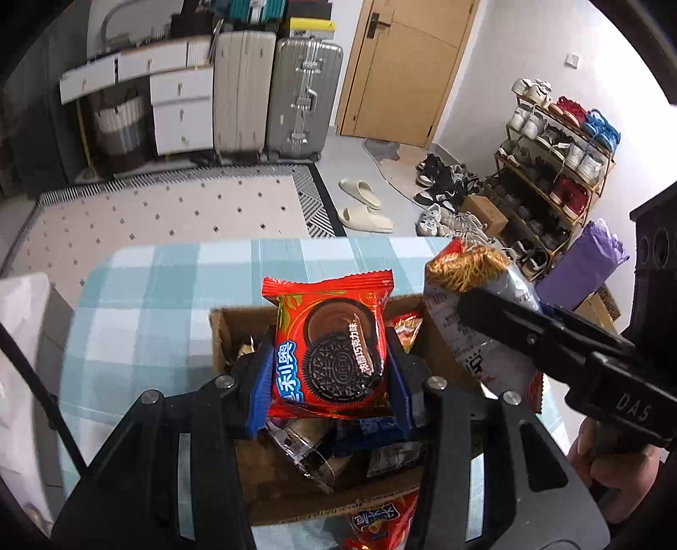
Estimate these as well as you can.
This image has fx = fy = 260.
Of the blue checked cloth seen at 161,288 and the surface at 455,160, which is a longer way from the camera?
The surface at 455,160.
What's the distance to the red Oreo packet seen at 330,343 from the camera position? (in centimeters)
About 10.3 centimeters.
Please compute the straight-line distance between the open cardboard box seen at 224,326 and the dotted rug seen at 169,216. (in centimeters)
About 127.2 centimeters.
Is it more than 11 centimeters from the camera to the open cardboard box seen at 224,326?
Yes.
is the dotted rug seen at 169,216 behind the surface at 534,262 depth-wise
No.
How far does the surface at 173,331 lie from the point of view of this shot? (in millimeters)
About 305 millimeters.
